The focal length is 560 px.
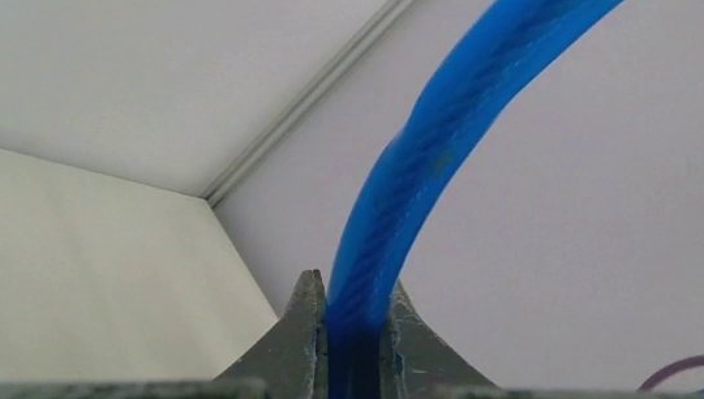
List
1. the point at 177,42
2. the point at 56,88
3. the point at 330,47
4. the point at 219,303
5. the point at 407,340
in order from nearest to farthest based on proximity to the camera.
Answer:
1. the point at 407,340
2. the point at 56,88
3. the point at 177,42
4. the point at 219,303
5. the point at 330,47

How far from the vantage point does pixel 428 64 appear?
922mm

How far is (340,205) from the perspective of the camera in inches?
37.59

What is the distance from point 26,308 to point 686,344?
2.538 feet

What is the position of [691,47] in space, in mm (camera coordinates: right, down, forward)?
(462, -206, 752)

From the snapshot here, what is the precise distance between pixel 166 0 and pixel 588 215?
627 mm

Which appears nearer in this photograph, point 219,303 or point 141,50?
point 141,50

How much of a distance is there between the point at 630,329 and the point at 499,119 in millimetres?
352

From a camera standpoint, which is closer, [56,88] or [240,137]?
[56,88]

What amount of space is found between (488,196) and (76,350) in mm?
583

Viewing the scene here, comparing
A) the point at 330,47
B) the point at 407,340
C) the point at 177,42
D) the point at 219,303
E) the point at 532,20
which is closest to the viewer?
the point at 532,20

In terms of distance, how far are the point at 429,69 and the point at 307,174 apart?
27.5 centimetres

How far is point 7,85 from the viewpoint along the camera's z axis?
2.166ft

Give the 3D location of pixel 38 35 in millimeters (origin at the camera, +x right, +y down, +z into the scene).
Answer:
(-351, -183, 640)

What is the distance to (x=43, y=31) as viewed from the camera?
25.21 inches

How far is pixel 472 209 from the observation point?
856 millimetres

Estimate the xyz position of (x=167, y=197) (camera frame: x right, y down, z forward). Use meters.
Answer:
(-0.304, -0.003, 0.932)

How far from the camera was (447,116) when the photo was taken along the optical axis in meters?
0.083

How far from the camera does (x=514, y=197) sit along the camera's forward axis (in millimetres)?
830

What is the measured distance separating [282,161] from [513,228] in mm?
427

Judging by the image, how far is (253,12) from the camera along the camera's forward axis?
79.5 cm

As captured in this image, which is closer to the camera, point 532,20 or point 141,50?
point 532,20

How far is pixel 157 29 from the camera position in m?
0.723
